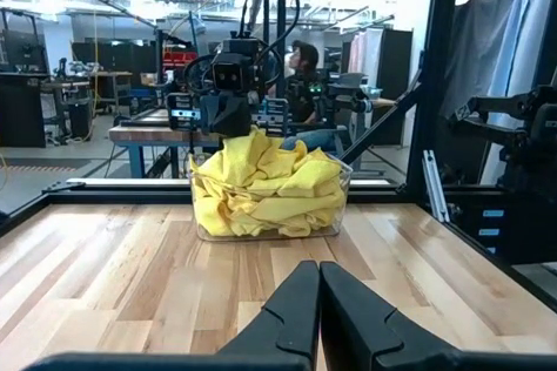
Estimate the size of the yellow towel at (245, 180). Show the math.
Physical span ≈ 22.8 cm
Endpoints: (193, 180), (338, 182)
Span in the image = √((338 − 193)² + (182 − 180)²) = 145 px
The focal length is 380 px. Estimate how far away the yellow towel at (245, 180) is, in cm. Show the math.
Depth = focal length × physical span / span in the image = 380 × 22.8 / 145 = 59.8 cm
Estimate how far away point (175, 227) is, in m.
0.635
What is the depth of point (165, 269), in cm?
50.0
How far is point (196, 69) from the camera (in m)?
0.582
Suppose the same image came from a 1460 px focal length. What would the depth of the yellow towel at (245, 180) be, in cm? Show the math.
Depth = focal length × physical span / span in the image = 1460 × 22.8 / 145 = 229.6 cm
